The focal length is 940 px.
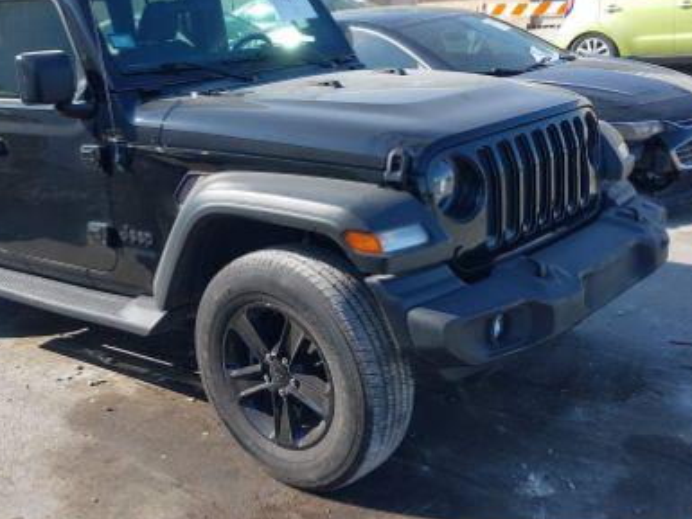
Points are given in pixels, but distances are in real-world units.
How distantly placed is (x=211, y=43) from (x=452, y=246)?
67.4 inches

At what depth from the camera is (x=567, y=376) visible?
14.7 ft

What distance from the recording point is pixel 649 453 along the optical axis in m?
3.80

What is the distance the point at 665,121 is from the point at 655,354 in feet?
8.05

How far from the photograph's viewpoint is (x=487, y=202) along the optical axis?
345 centimetres

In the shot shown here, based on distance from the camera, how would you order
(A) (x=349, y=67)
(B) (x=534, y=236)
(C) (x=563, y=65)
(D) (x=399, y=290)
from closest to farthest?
(D) (x=399, y=290), (B) (x=534, y=236), (A) (x=349, y=67), (C) (x=563, y=65)

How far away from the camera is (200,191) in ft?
11.7

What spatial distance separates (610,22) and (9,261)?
33.4 feet

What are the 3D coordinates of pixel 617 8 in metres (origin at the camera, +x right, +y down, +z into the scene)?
(3.59, -3.35, 12.76)

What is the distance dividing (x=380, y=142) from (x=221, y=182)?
2.11ft

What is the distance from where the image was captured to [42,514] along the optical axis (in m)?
3.54

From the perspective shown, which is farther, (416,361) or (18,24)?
(18,24)

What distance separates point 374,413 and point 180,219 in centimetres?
107

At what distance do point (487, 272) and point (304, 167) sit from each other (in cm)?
76

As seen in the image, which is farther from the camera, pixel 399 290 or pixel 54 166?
pixel 54 166

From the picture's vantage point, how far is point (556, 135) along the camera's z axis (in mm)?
3870

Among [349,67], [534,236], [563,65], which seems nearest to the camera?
[534,236]

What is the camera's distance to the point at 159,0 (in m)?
4.22

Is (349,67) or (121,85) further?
(349,67)

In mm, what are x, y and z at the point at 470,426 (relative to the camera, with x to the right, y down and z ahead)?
(517, 702, 4068)

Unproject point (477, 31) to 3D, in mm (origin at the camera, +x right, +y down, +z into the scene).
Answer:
(1002, -1754, 7282)

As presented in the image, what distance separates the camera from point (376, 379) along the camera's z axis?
10.5 ft

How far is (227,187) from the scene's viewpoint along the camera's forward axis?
11.4ft
